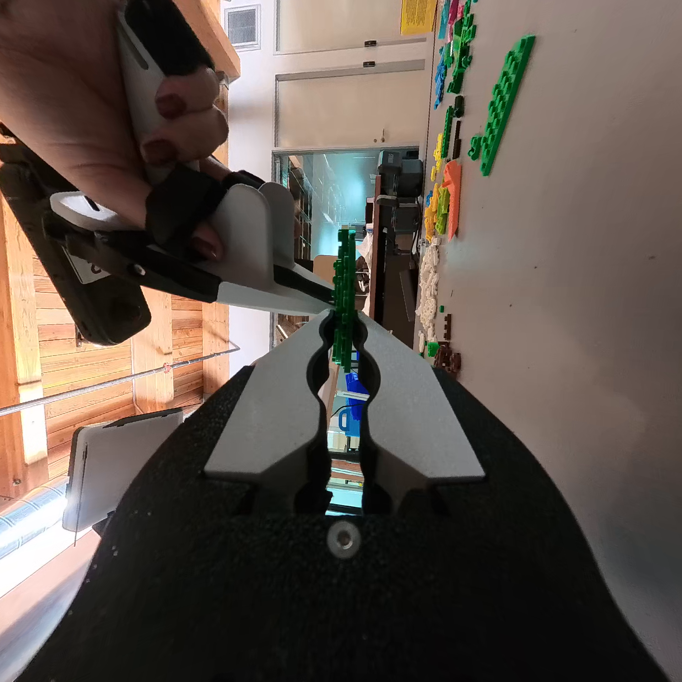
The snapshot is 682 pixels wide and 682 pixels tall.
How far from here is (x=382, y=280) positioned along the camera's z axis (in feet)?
6.224

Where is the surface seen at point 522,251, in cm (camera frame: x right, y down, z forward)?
(8.4, -4.1, 13.3)

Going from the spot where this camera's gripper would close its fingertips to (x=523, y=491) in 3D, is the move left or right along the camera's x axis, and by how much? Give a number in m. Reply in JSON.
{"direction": "right", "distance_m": 0.039}

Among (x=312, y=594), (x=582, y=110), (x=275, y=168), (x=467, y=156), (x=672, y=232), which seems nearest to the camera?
(x=312, y=594)

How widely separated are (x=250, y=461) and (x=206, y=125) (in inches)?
6.17

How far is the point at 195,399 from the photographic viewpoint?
4214 mm

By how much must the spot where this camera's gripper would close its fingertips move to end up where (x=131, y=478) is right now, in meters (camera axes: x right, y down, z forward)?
(-0.498, 0.342, 0.528)

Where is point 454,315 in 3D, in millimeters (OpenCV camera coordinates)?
(100, -23, 252)

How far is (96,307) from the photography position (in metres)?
0.188

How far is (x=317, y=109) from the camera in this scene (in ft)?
12.738

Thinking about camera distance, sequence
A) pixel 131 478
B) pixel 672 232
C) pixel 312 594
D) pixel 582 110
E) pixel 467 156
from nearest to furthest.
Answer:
1. pixel 312 594
2. pixel 672 232
3. pixel 582 110
4. pixel 467 156
5. pixel 131 478

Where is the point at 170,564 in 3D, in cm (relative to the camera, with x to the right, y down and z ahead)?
(-2.8, 3.6, 4.6)

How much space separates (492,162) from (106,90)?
20.5 centimetres

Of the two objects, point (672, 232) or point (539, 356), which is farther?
point (539, 356)

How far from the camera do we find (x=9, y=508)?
5.163 ft

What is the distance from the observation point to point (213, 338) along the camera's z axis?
14.067 feet

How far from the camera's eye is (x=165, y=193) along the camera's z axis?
0.131 m

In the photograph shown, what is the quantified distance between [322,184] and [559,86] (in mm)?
4472

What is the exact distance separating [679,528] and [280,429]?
0.288ft

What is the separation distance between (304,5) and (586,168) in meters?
5.696

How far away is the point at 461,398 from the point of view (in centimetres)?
8.3

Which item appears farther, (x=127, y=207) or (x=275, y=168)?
(x=275, y=168)

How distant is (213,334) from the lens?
428.2 centimetres

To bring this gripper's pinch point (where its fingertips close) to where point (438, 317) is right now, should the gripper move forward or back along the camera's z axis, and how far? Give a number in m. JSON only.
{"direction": "forward", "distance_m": 0.178}

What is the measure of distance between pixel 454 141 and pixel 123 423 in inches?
31.80

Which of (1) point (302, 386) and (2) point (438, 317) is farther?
(2) point (438, 317)

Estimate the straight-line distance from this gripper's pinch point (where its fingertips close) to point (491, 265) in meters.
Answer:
0.097
